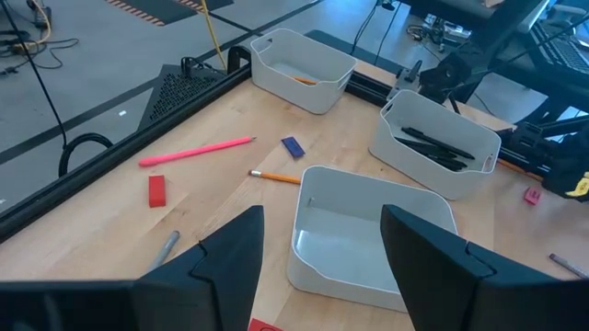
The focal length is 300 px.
To drag the orange pencil @ column 264, row 175 away from the thin pink-red pencil @ column 156, row 160, should I pull it leftward in the picture?

no

In a horizontally flipped copy of this photo, which side of the thin pink-red pencil @ column 156, row 160 would the orange pencil @ column 264, row 175 be on: right or left?

left

